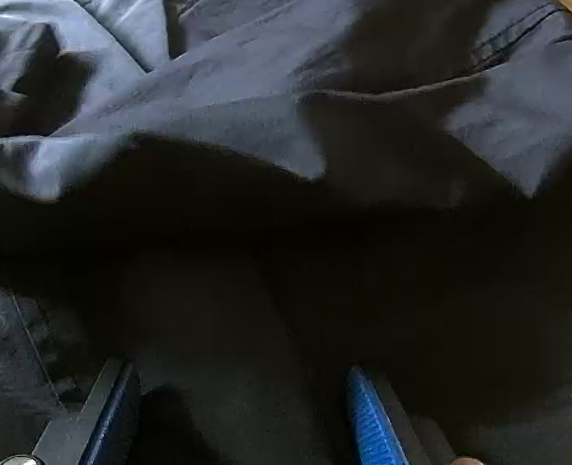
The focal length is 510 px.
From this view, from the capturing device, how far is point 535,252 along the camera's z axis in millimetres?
143

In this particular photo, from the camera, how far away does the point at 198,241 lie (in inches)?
5.21

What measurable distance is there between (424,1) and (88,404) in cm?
17.7

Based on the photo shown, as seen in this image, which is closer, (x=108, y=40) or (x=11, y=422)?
(x=11, y=422)

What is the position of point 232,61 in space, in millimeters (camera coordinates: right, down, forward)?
(-18, -60, 172)

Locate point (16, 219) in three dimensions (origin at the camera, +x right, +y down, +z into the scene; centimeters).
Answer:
(-6.9, -0.3, 11.9)

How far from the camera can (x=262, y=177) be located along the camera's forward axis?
118mm

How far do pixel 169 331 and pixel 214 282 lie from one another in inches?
0.67

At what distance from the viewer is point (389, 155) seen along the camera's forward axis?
0.128 m

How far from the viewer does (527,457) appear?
10.9 centimetres

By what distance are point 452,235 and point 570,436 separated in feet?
0.218

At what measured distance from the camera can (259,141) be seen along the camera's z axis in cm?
12.3

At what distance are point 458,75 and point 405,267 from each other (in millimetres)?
74

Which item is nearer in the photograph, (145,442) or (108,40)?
(145,442)

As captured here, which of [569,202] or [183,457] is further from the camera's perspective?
[569,202]

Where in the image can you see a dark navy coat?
[329,111]

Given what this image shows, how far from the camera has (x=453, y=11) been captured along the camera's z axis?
0.593ft

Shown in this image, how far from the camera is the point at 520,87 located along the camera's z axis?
0.151 metres
